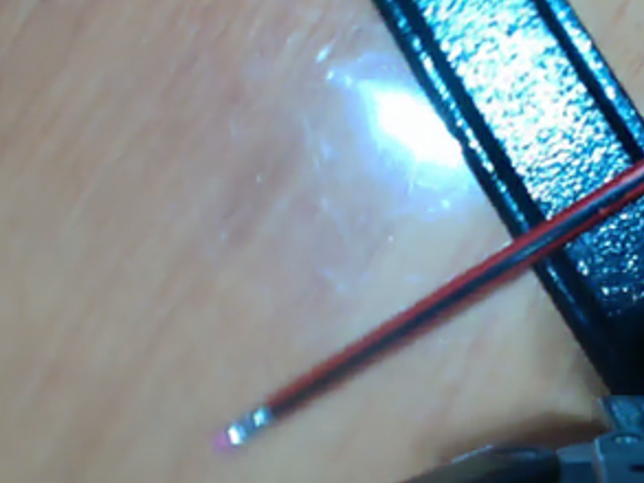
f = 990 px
**Question:** What's the depth to the black C-clamp at column 561, row 150?
**Answer:** approx. 261 millimeters

**Question:** At what distance from the camera does the point at column 493, row 337 appear?
**Answer:** approx. 275 millimeters

**Question:** Quick one: depth of the point at column 493, row 405?
**Answer:** approx. 275 millimeters

**Question:** How far is the point at column 372, row 9 from where the picture was taken?
**Answer:** approx. 282 millimeters

**Question:** The black C-clamp at column 561, row 150 is how far from the point at column 493, row 337?
**Answer:** approx. 56 millimeters

**Question:** Report the depth value at the point at column 317, row 178.
**Answer:** approx. 284 millimeters

**Question:** Would you say the point at column 471, row 84 lies more than 580 millimeters from where the camera is?
**Answer:** no

